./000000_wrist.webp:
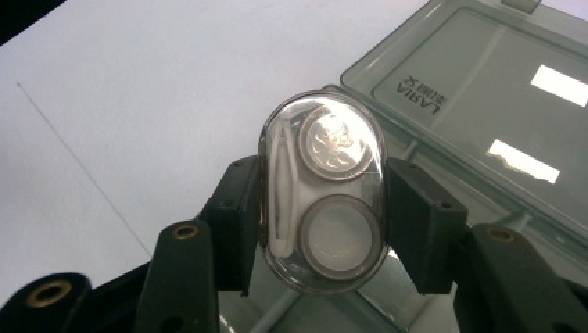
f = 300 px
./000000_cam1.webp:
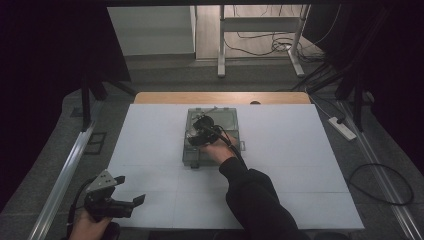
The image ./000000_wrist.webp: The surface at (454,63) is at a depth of 0.19 m.
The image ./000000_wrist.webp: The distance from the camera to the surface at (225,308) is 0.15 m.
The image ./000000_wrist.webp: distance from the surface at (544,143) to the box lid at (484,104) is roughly 0.04 m
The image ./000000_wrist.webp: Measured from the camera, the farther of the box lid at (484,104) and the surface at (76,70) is the surface at (76,70).
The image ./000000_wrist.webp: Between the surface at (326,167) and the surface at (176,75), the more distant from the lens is the surface at (176,75).
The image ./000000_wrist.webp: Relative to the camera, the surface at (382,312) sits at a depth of 0.14 m.
